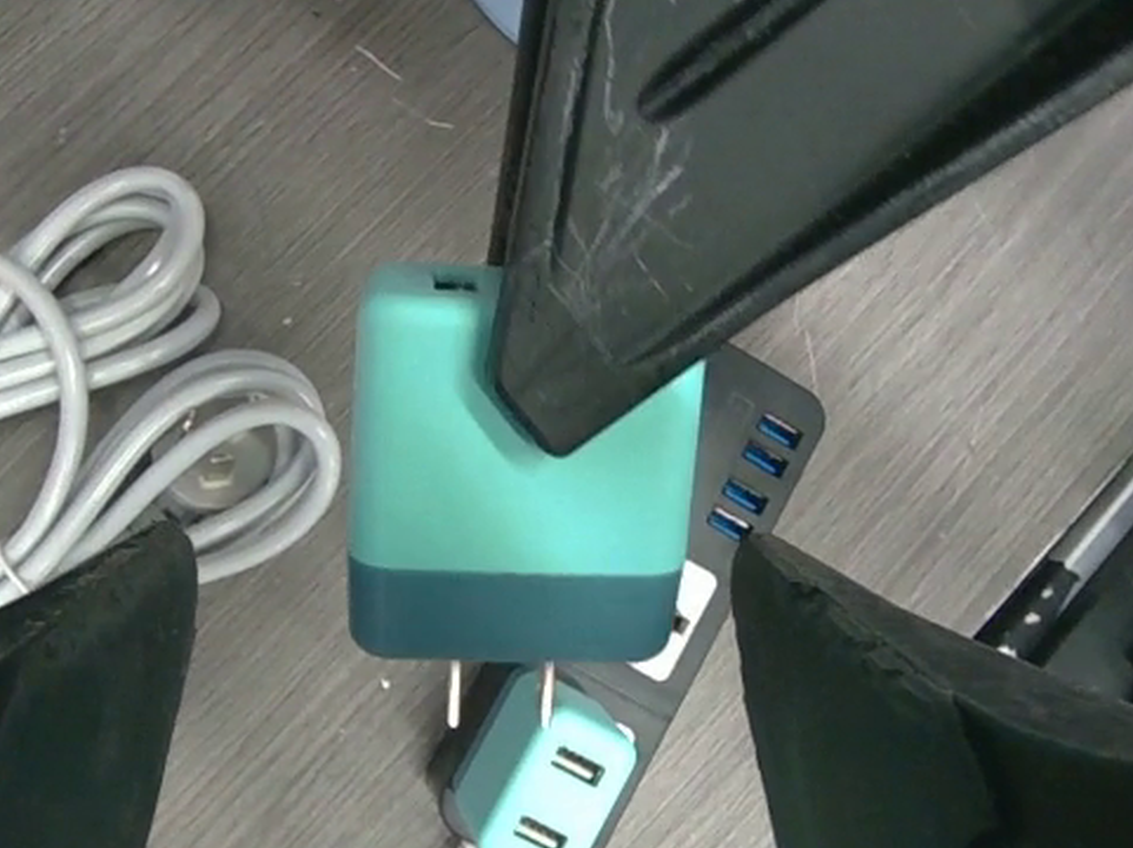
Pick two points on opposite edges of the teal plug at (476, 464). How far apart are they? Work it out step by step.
Real span ≈ 3.9 cm
Endpoints: (351, 458), (692, 475)
Apparent span = sqrt((692 - 351)^2 + (475 - 458)^2) = 341 px
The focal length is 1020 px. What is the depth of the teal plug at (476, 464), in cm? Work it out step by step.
Distance from the camera = focal length * real span / apparent span = 1020 * 3.9 / 341 = 11.7 cm
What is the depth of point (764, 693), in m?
0.129
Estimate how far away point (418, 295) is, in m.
0.111
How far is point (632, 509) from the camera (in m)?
0.116
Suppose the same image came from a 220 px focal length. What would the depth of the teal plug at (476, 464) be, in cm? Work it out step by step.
Distance from the camera = focal length * real span / apparent span = 220 * 3.9 / 341 = 2.5 cm
